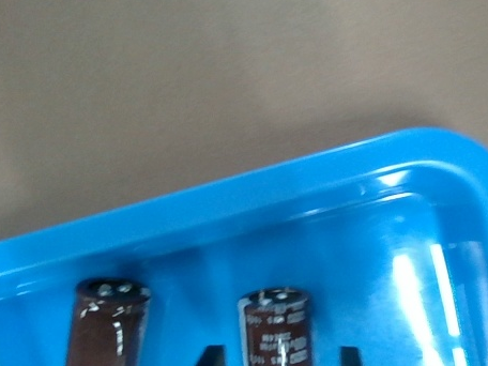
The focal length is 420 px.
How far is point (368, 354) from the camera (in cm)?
18.2
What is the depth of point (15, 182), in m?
0.185
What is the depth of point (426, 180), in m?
0.157
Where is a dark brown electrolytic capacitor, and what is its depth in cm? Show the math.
Location: (111, 305)
Edge pixels: (69, 341), (138, 351)
Apparent span = sqrt((138 - 69)^2 + (351 - 341)^2) = 70 px
Physical span: about 2.7 cm
Distance = focal length * physical span / apparent span = 420 * 2.7 / 70 = 16.2 cm
